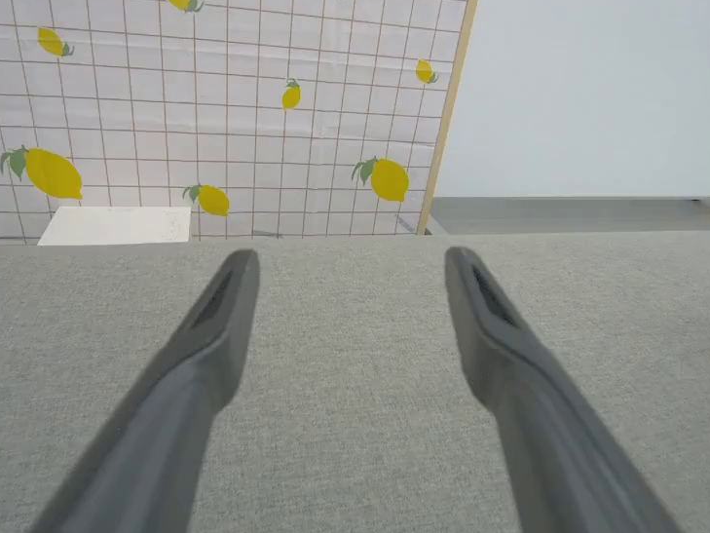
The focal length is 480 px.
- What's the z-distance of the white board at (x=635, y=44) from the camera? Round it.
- I'd say 110 centimetres.
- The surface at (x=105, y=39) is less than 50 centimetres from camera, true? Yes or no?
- no
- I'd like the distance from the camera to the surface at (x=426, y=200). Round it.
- 98 centimetres or so.
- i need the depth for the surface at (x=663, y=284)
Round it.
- Somewhere near 41 centimetres.
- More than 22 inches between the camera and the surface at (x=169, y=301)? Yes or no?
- no
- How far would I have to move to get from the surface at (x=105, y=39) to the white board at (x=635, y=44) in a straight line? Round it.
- I'd say 112 centimetres.
